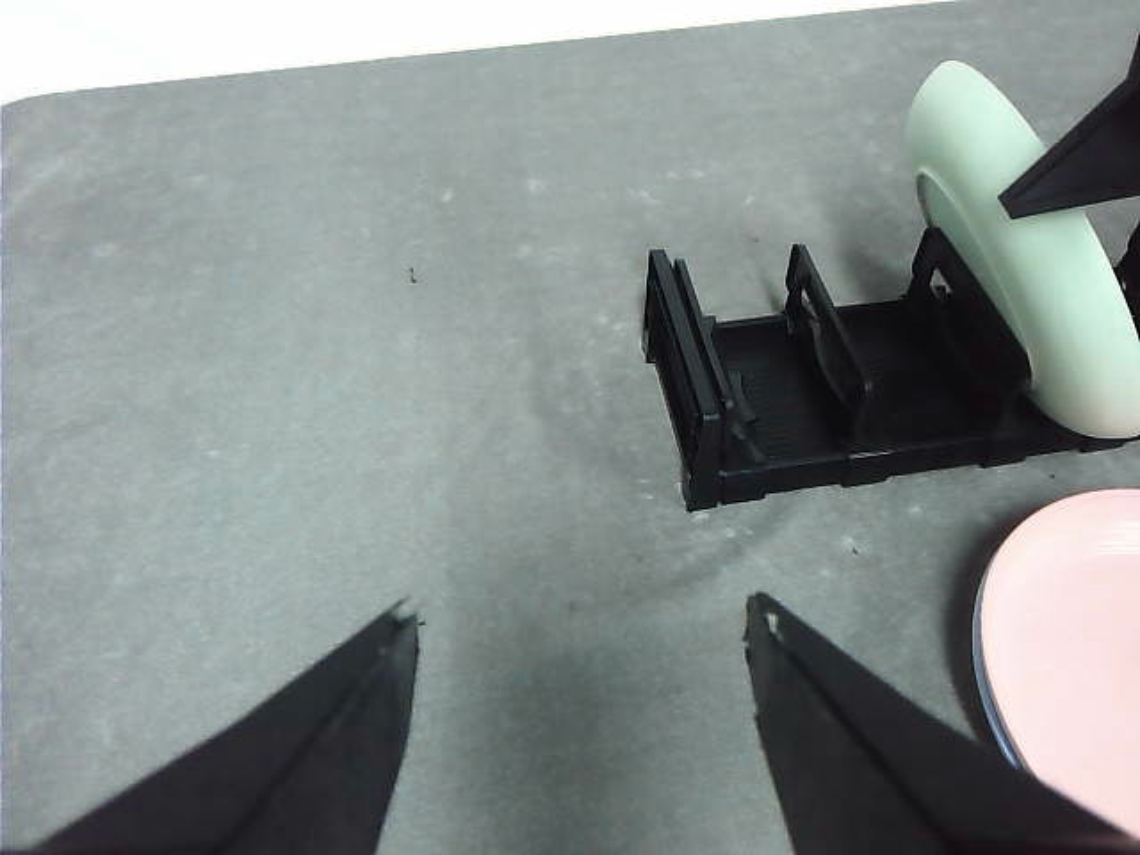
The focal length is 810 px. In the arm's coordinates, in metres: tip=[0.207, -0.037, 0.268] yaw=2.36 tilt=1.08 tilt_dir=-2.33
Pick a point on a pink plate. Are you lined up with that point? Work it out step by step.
Pink plate: at (1058, 597)
Going straight down, the gripper lands: below the image
Offset right in the image ≈ 0.215 m
Offset up in the image ≈ 0.134 m
Image right, in the arm's axes = (cos(yaw), sin(yaw)) = (cos(2.36), sin(2.36)) = (-0.710, 0.704)
Image up, in the arm's axes = (-sin(yaw), cos(yaw)) = (-0.704, -0.710)
Move = offset right × image right + offset up × image up = 0.215 × (-0.710, 0.704) + 0.134 × (-0.704, -0.710) = (-0.247, 0.056) m
Target = tip + move = (0.207, -0.037) + (-0.247, 0.056) = (-0.040, 0.019) m
Distance to move = √((-0.247)² + 0.056²) = 0.253 m
Lined up (within 0.02 m)? 0.253 ≥ 0.02, so no
